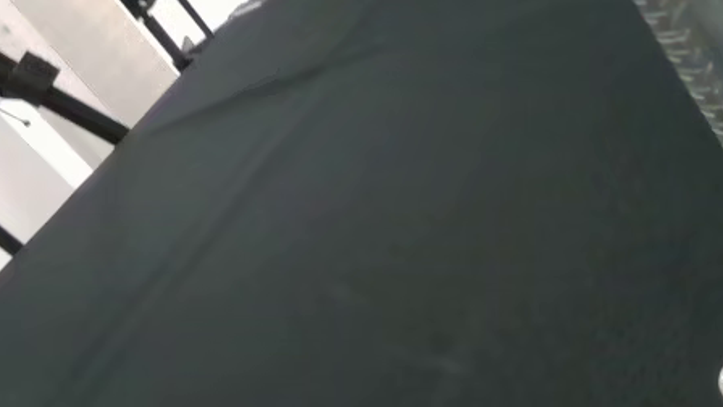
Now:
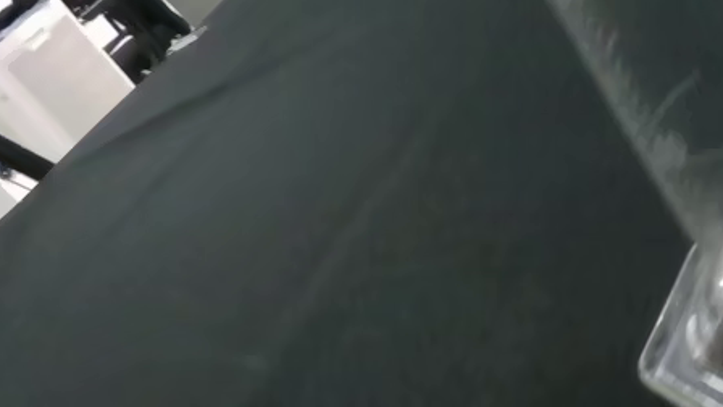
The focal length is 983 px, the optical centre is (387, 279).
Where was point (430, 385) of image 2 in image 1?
[641, 399]
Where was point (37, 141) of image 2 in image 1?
hidden
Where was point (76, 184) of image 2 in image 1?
[165, 151]
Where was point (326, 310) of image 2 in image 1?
[511, 319]
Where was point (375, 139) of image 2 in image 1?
[516, 151]
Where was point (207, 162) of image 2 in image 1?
[323, 150]
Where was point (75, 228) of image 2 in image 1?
[183, 202]
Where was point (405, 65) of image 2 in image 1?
[530, 75]
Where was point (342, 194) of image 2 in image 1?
[494, 204]
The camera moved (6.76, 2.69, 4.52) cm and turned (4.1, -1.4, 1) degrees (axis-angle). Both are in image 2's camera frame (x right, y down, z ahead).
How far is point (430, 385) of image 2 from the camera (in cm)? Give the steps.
In image 1: (641, 399)
Lens distortion: small
Corrected for the turn = (641, 399) rotated by (-4.1, 1.4, -1) degrees = (673, 467)
Disparity in x = 673 − 430 = 243 px
Pixels from centre = 673 − 387 = 286 px
Depth = (focal length × move right − pixels from centre × move ahead) / disparity = (983 × 6.76 − 286 × 4.52) / 243 = (6645.08 − 1292.72) / 243 = 5352.36 / 243 = 22.0 cm
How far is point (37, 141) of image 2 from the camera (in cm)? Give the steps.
In image 1: hidden, so can't triangulate
Estimated depth ≈ 272.0 cm
